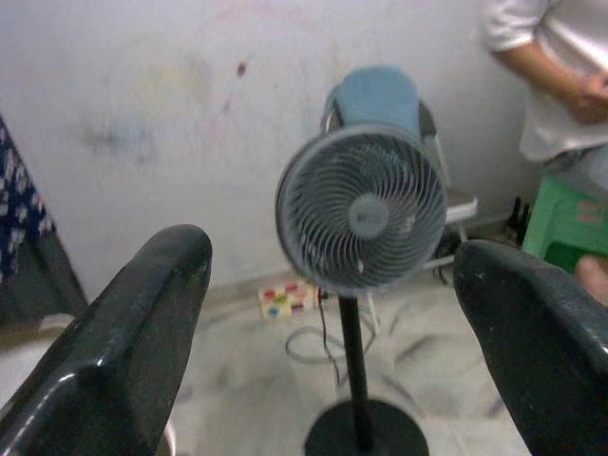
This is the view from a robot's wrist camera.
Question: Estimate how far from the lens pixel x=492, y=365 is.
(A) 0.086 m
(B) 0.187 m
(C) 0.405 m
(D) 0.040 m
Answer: (A)

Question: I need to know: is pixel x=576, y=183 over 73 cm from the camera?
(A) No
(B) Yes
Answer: (B)

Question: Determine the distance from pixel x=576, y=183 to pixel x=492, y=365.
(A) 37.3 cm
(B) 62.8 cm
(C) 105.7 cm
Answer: (C)

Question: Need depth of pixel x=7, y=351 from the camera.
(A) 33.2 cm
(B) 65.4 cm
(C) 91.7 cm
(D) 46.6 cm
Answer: (A)

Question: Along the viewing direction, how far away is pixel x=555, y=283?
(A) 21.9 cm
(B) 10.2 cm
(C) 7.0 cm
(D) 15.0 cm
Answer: (C)

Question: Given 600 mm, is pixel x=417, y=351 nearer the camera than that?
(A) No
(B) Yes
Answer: (A)

